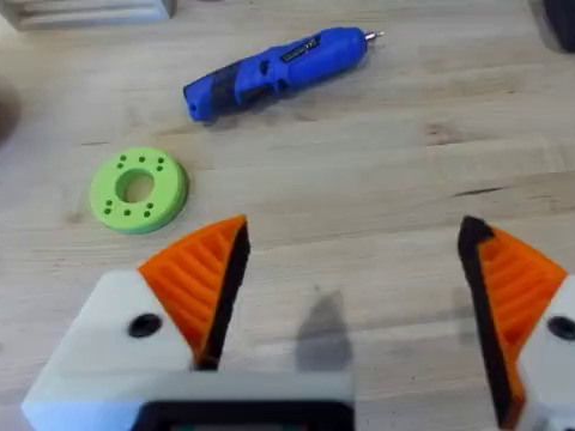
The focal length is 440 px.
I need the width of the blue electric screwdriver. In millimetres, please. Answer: My estimate is 46 mm.
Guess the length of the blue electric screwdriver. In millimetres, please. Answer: Around 232 mm, longest side.
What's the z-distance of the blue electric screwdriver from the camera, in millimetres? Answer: Somewhere near 454 mm.
